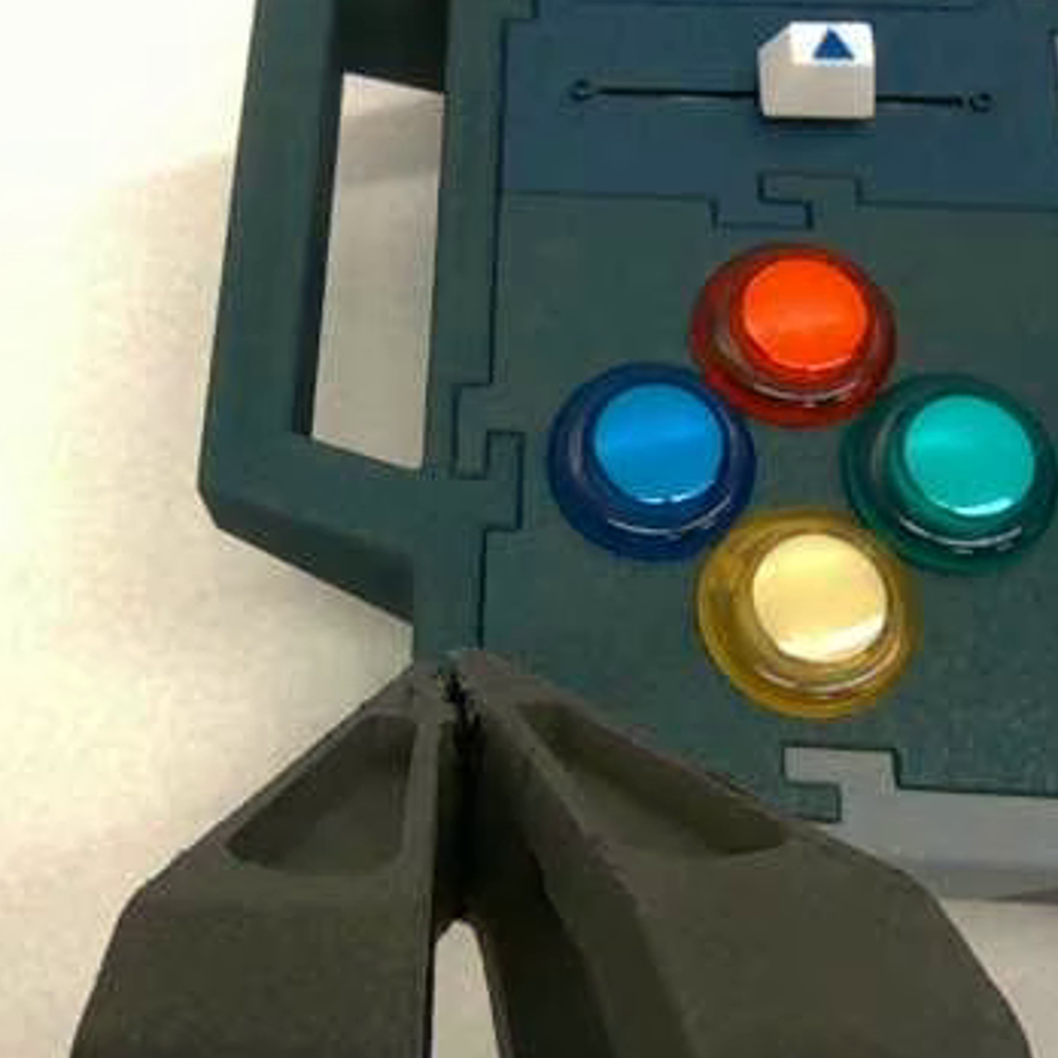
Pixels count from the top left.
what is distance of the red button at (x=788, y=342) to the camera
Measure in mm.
209

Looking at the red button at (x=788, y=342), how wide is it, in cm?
3.1

